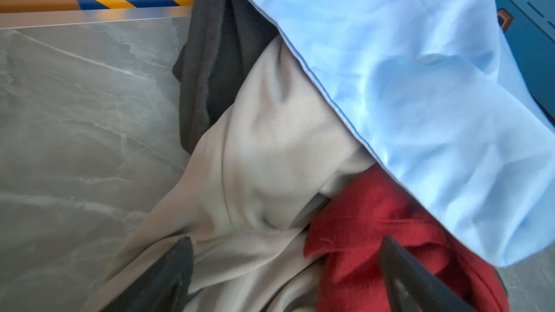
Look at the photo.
**Alignment to the cloth seen at column 385, row 20, two components please: lateral and vertical. Roughly is fine. Tell me briefly.**
Approximately 0.07 m to the right and 0.09 m up.

**Compute the depth of the dark red garment seen at column 373, row 211 in camera coordinates. Roughly is fine. Tell me briefly.**
Close to 0.13 m.

**camera to the cloth seen at column 385, row 20 distance pls
Roughly is fine. Tell me briefly.**
Roughly 0.15 m from the viewpoint.

**Lateral offset direction of the dark red garment seen at column 373, row 211 relative to the TCP: left or right? Tell me briefly.**
Right, no doubt.

